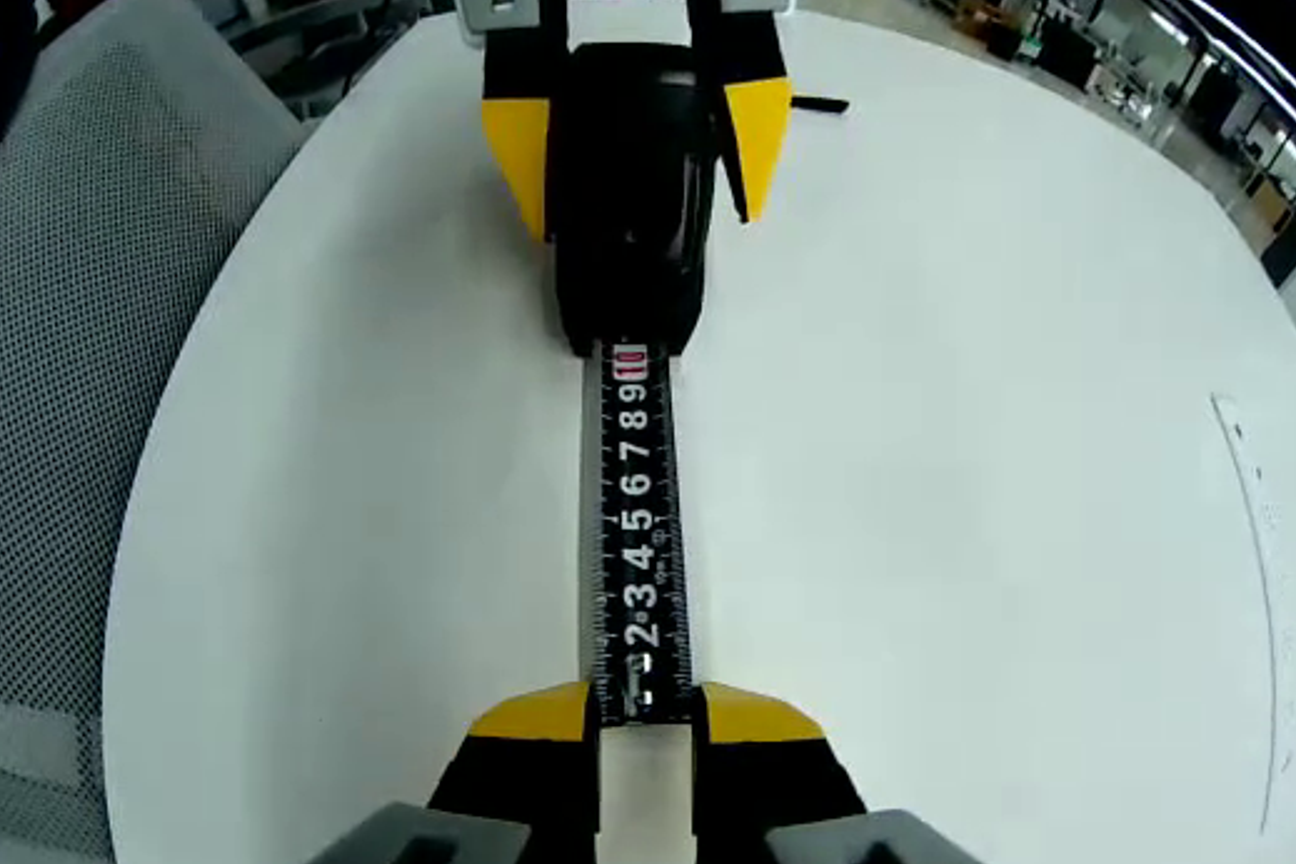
What's the actual width across the tape measure at (638, 620)? Use inches.
Answer: 0.8
